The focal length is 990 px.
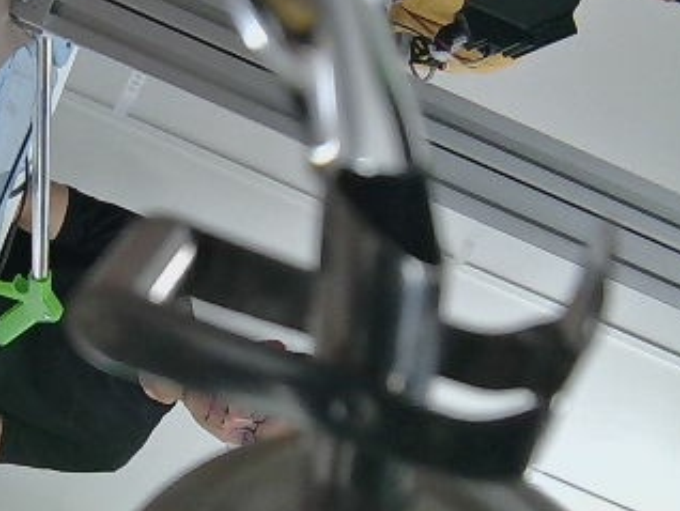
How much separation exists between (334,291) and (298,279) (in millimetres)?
48

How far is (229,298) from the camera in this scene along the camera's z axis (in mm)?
192

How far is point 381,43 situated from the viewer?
0.152 metres

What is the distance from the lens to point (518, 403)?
161 mm

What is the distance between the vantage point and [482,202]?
59.6 centimetres

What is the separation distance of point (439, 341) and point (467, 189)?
45.0cm

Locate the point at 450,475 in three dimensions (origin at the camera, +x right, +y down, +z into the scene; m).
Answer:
(0.017, 0.033, 0.151)

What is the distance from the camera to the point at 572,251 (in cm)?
60.5

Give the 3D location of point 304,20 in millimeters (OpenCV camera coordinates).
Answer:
(-5, -35, 151)

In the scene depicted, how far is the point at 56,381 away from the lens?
62.12 inches

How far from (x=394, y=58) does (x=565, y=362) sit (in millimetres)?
60

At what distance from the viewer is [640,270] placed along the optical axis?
612 mm

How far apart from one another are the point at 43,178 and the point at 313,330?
3.097 feet

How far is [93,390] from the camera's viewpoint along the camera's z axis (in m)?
1.600

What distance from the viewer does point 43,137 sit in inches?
39.24

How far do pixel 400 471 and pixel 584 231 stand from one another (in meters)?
0.473

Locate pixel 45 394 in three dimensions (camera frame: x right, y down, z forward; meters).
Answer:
(-0.482, 0.228, 1.577)

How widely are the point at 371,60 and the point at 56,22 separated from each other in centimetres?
46.5
